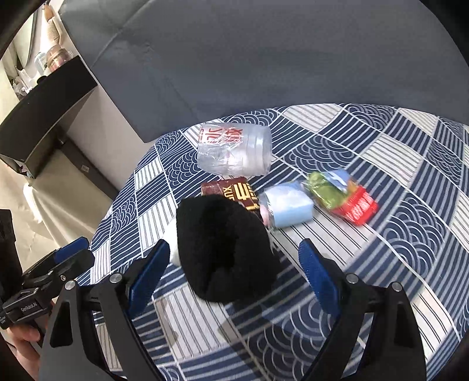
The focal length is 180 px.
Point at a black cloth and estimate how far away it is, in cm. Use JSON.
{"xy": [223, 249], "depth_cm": 9.5}
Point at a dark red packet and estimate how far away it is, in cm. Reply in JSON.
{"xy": [232, 192], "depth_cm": 18.5}
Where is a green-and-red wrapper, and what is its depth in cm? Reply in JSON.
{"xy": [343, 196], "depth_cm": 13.6}
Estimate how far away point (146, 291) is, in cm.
7.5
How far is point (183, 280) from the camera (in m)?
0.167
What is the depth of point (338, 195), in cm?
14.0
